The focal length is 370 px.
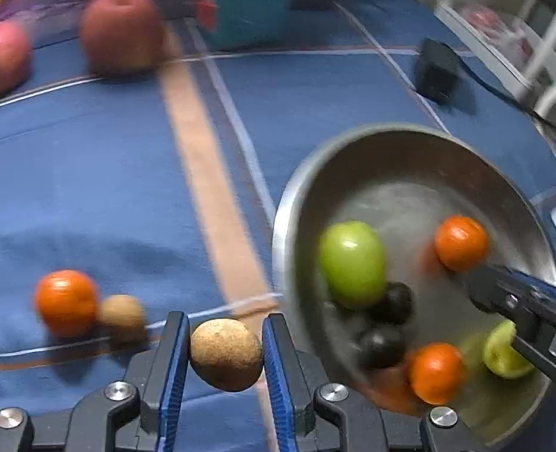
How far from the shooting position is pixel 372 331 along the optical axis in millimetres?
200

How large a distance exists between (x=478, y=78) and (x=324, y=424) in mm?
471

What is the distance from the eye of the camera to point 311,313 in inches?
7.96

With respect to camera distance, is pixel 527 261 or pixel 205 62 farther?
pixel 205 62

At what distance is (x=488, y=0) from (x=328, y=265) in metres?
0.745

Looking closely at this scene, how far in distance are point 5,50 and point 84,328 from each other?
0.256 metres

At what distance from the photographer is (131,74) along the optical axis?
11.08 inches

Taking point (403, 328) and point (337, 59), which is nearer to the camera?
point (403, 328)

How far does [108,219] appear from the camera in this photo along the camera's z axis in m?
0.214

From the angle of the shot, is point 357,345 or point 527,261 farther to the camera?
point 527,261

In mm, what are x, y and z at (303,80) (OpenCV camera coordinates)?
(27, -132, 315)

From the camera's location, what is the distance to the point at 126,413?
0.066 metres

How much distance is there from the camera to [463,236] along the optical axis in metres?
0.228

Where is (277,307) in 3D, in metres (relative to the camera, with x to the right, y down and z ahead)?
(0.000, 0.048, 0.212)

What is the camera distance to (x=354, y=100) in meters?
0.315

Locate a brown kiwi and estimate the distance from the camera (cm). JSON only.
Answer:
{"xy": [226, 355], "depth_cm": 10.6}

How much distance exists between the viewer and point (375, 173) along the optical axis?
268mm

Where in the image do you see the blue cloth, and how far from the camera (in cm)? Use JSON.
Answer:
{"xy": [73, 177], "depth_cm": 22.4}

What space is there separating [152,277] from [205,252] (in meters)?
0.036
